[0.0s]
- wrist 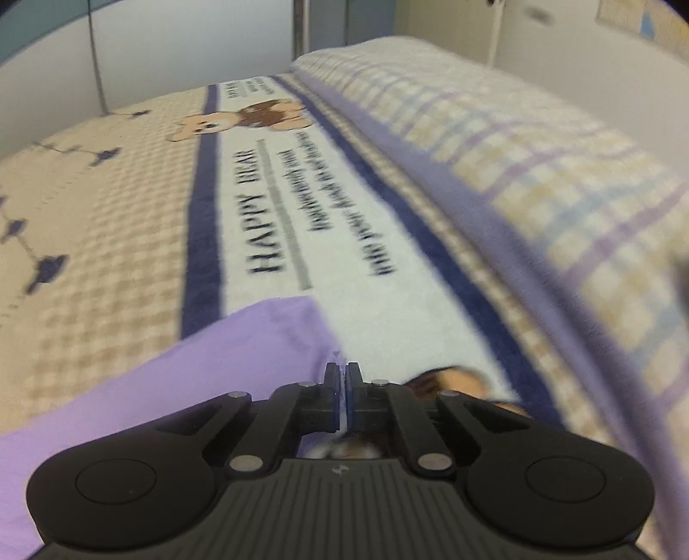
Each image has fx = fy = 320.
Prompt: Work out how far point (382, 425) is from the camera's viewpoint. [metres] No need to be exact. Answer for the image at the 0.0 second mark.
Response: 0.09 meters

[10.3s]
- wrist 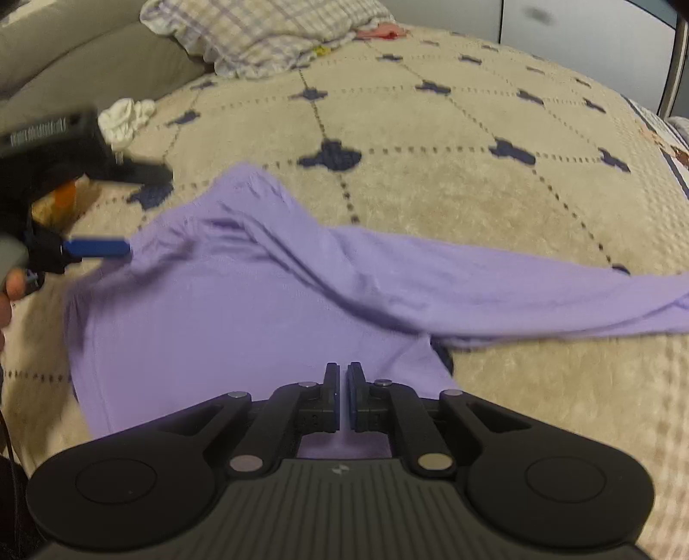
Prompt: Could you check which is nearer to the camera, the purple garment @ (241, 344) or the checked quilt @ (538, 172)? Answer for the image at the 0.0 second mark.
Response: The purple garment

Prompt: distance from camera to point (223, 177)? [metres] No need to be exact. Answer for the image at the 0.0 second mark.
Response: 0.33 meters

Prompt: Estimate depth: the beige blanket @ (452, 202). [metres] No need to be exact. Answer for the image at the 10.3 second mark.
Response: 0.25 meters

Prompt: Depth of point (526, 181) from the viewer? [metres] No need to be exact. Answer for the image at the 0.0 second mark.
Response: 0.22 meters

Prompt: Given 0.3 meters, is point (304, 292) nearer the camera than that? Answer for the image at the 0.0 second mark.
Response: Yes

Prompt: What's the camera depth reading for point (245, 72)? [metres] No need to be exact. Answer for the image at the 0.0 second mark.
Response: 1.10 meters

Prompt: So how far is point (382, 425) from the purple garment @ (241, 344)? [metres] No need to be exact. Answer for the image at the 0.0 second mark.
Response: 0.12 meters

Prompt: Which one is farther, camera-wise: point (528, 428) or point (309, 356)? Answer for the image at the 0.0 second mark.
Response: Point (309, 356)

